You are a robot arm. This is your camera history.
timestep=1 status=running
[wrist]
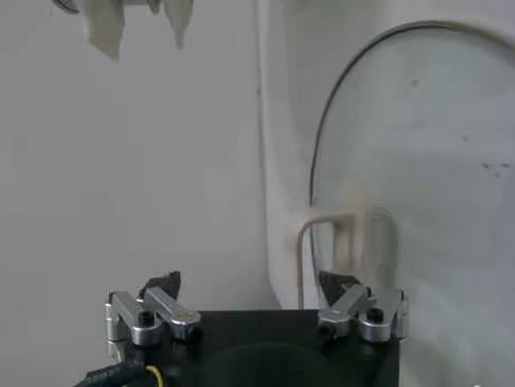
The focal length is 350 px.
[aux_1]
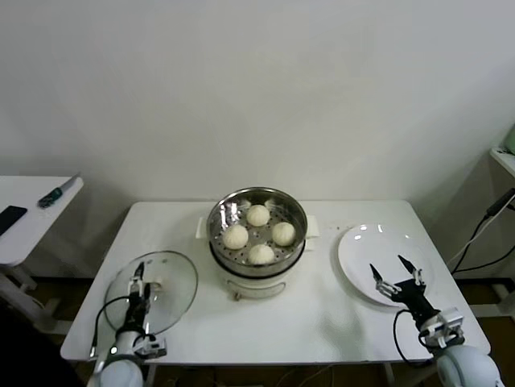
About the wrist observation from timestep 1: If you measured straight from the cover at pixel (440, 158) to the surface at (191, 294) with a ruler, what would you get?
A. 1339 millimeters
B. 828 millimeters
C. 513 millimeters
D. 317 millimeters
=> C.
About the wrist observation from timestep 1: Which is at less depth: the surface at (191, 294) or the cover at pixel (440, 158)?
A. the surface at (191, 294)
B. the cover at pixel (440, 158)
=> B.
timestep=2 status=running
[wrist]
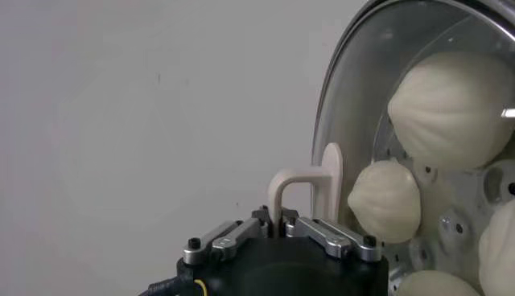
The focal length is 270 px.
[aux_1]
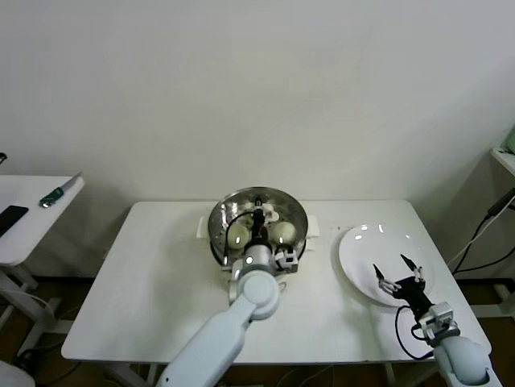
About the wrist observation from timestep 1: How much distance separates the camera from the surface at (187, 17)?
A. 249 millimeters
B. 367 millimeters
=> A.
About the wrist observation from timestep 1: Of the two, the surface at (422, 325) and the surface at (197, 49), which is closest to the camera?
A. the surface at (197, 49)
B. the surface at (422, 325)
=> B.
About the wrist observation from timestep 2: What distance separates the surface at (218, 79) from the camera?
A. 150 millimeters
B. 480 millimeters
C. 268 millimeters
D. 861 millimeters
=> B.
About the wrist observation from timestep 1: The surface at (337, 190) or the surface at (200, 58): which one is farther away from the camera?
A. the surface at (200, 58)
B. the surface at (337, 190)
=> A.
